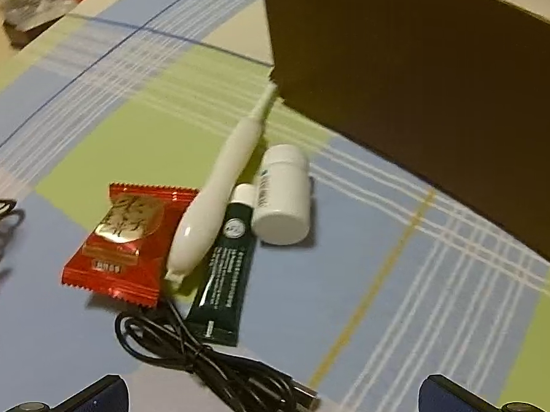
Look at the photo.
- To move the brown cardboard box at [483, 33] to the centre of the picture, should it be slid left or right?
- left
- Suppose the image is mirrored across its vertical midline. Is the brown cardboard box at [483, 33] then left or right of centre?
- left
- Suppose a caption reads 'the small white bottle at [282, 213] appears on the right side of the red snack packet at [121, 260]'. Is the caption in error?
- no
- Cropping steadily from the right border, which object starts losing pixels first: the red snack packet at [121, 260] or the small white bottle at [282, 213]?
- the small white bottle
